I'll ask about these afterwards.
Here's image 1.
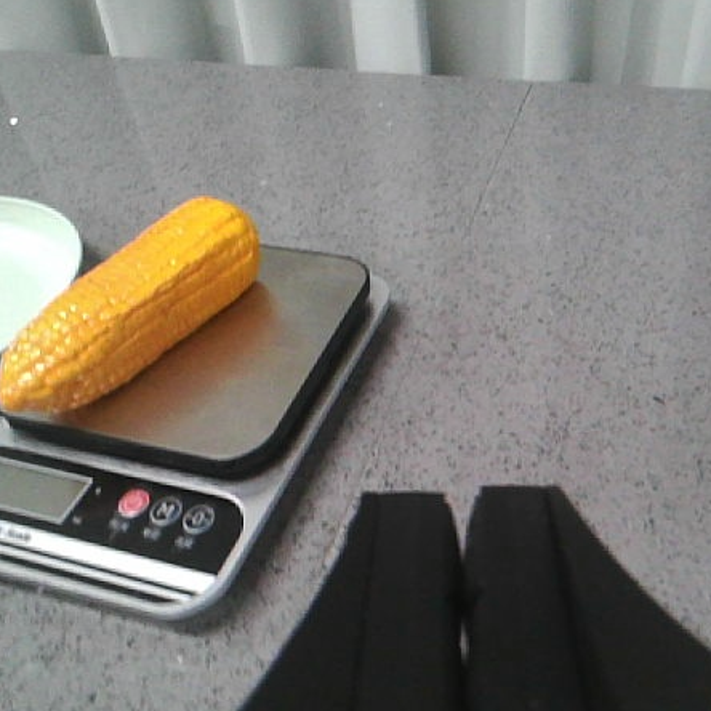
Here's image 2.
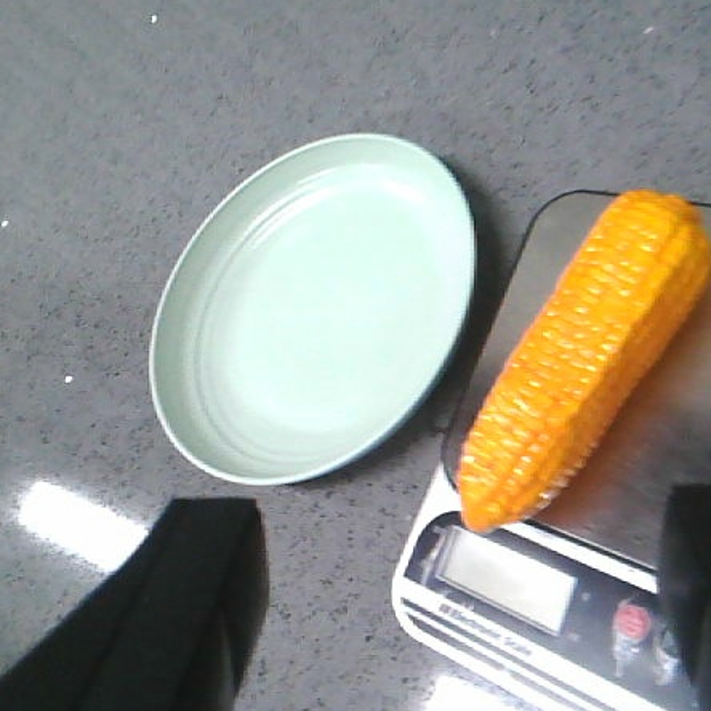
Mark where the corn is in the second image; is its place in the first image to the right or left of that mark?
Left.
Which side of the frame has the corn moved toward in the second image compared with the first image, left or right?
Right.
